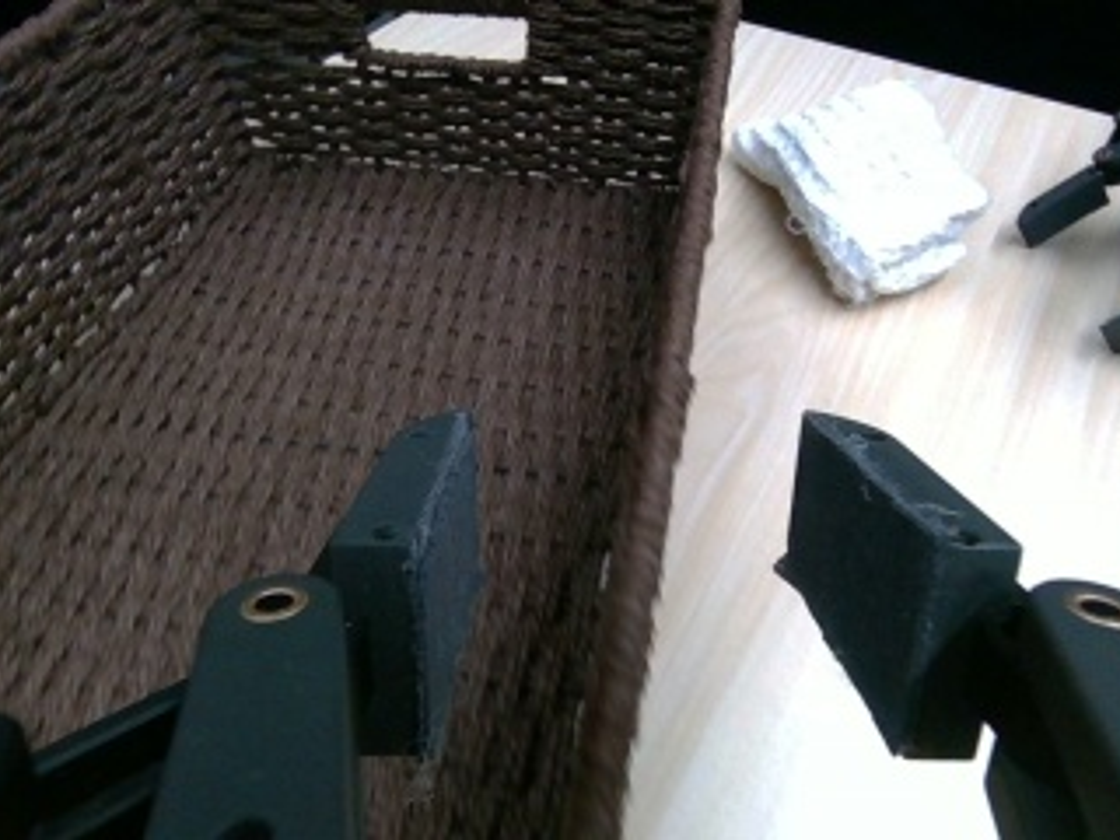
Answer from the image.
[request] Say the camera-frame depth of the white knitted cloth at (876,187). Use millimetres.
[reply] 350 millimetres.
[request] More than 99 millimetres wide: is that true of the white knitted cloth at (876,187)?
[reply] No.
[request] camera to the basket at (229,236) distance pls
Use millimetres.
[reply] 385 millimetres.
